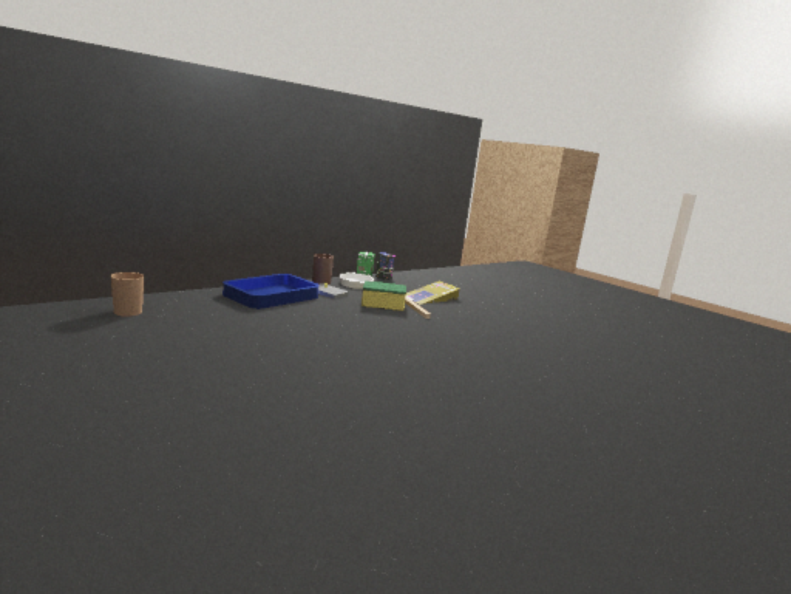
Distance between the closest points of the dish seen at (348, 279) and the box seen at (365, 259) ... 2.1 cm
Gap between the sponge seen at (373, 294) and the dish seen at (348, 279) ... 7.9 cm
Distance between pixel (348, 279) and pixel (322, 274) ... 9.2 cm
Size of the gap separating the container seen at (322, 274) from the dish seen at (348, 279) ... 2.1 cm
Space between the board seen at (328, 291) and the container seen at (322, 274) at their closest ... 1.7 cm
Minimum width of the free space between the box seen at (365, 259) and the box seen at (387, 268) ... 1.9 cm
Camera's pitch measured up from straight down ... 75°
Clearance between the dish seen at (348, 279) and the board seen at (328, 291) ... 5.2 cm
